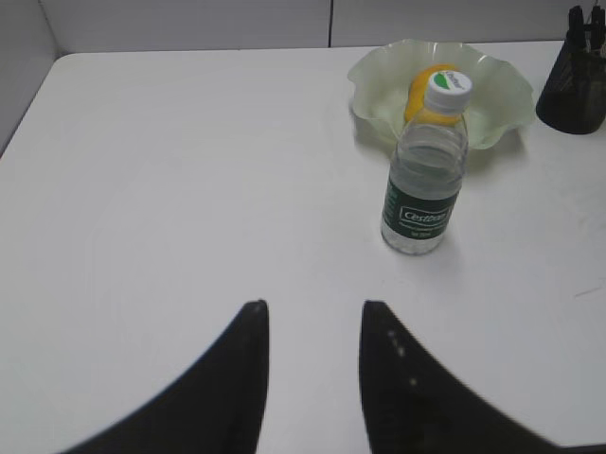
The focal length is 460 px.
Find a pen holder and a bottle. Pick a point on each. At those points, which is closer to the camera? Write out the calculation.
Pen holder: pixel (571, 104), depth ≈ 54.7 cm
Bottle: pixel (428, 163), depth ≈ 35.8 cm
Depths: 35.8 < 54.7
Closer to the camera: bottle
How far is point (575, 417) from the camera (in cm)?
33.8
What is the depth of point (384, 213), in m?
0.426
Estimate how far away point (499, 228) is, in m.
0.458
